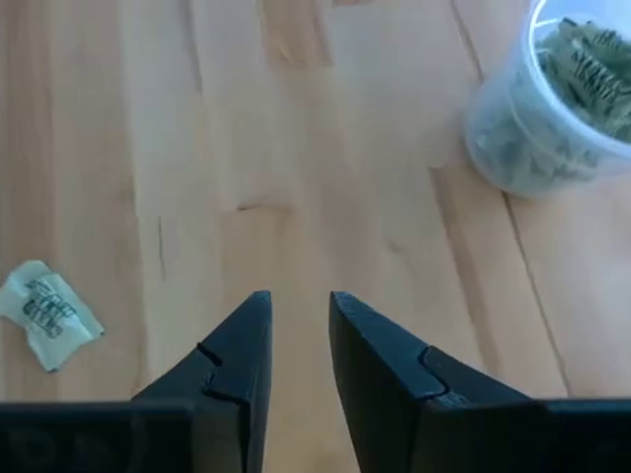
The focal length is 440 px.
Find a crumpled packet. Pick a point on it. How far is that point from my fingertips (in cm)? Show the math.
Where the fingertips would meet: at (311, 316), depth ≈ 10.9 cm
Crumpled packet: at (43, 314), depth ≈ 21.8 cm
Ahead = object depth - fingertip depth = 21.8 - 10.9 = 10.9 cm
Right of the fingertips ≈ -12.3 cm
Down from the fingertips ≈ 1.8 cm
Total distance = √(ahead² + right² + down²) = √(10.9² + (-12.3)² + 1.8²) = 16.5 cm
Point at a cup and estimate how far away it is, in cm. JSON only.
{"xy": [515, 135], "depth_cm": 22.6}
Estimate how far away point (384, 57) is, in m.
0.293
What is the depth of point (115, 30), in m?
0.278
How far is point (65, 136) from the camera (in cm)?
25.4
